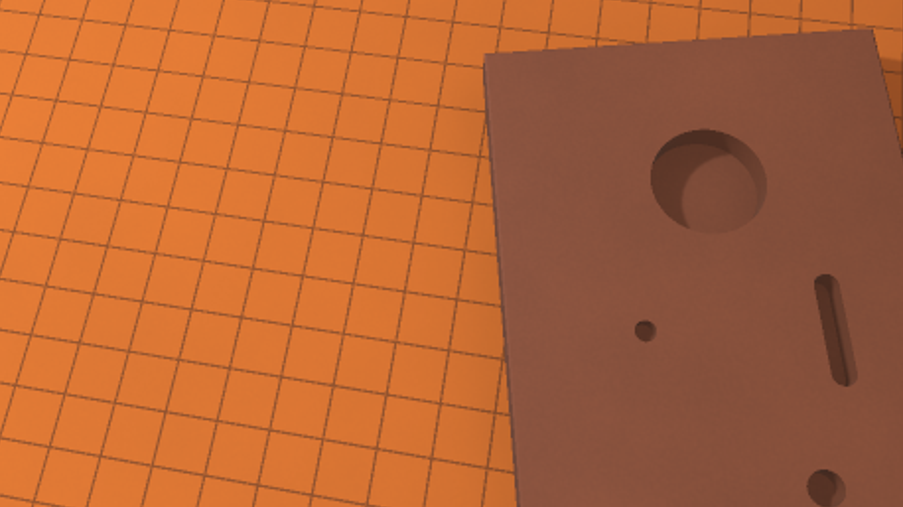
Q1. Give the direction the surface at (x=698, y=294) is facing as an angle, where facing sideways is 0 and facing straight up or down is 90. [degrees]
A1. 90

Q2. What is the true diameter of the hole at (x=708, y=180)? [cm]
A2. 2

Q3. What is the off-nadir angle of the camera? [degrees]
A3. 19

